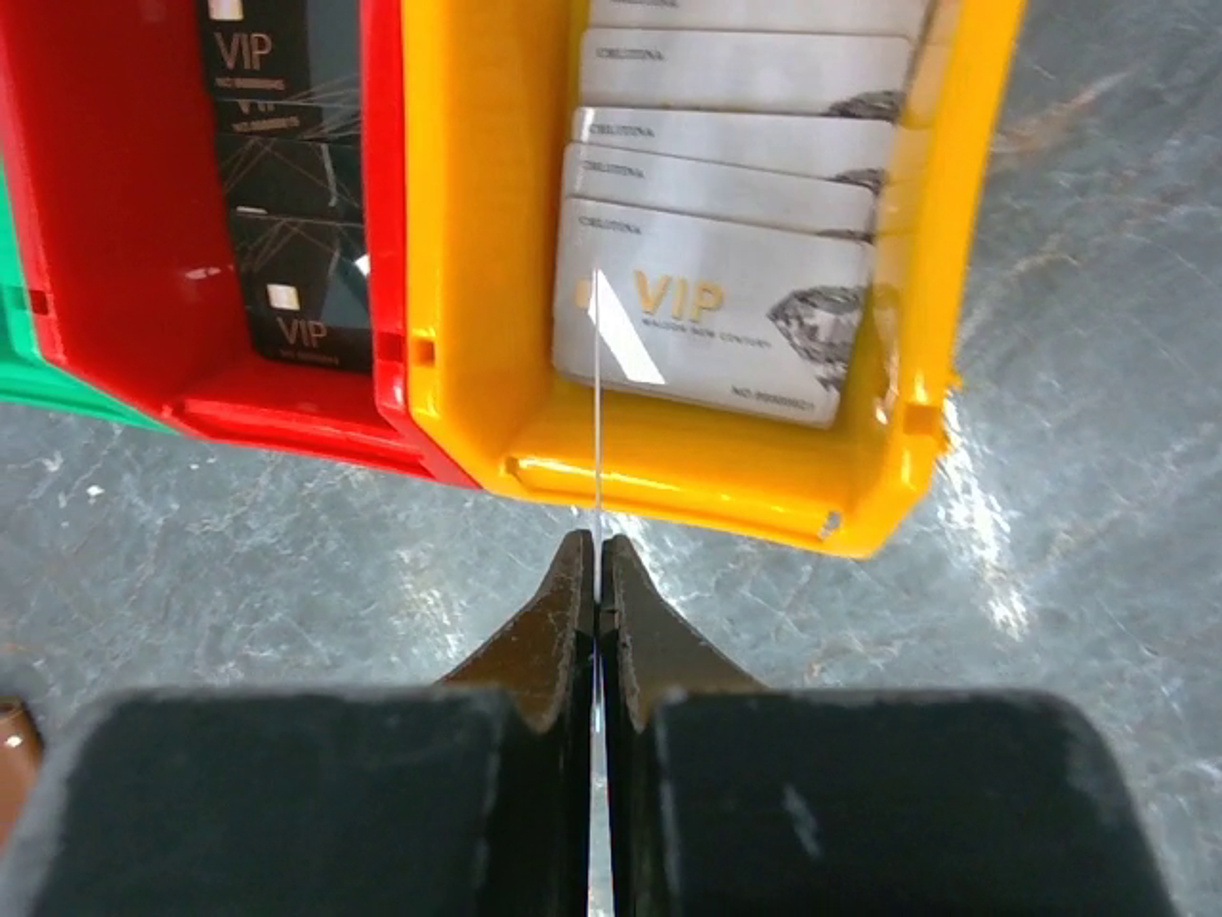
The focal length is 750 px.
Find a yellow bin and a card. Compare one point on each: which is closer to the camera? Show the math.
Yellow bin: pixel (489, 71), depth ≈ 17.3 cm
Card: pixel (732, 316), depth ≈ 21.7 cm
Compare the depths: 17.3 < 21.7
Closer to the camera: yellow bin
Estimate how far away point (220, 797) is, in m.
0.031
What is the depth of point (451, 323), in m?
0.178
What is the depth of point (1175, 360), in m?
0.205
